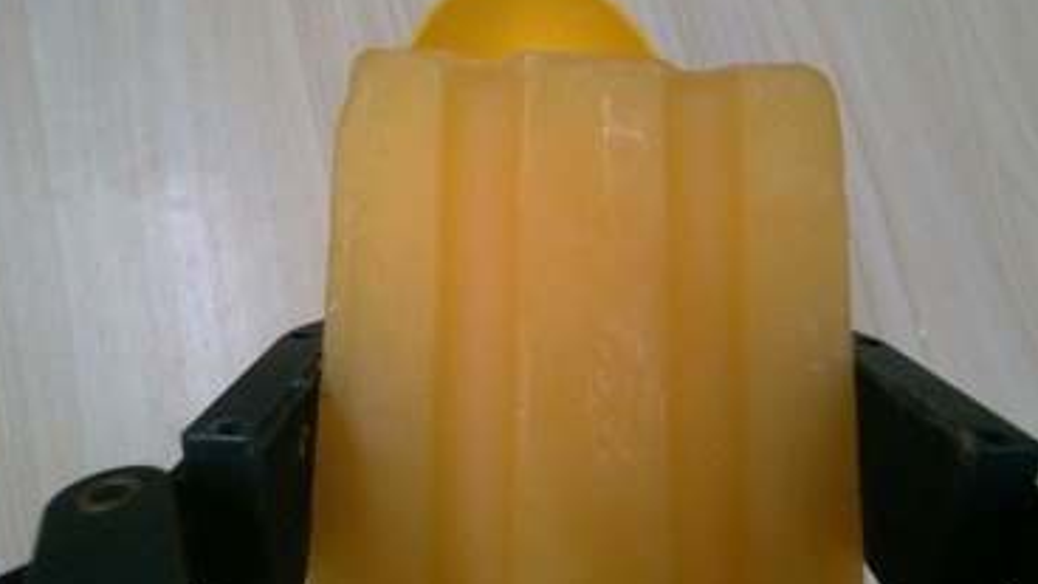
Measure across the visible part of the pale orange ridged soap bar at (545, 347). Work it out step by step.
True size ≈ 6.6 cm
Opposite edges: (322, 347), (853, 347)
Apparent size = 853 - 322 = 531 px
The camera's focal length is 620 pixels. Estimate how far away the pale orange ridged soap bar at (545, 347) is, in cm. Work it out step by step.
Distance = focal length × true size / apparent size = 620 × 6.6 / 531 = 7.7 cm
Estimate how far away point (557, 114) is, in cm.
7.6
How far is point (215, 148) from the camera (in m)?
0.196
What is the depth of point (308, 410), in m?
0.074
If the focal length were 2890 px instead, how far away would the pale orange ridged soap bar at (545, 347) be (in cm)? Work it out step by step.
Distance = focal length × true size / apparent size = 2890 × 6.6 / 531 = 35.9 cm
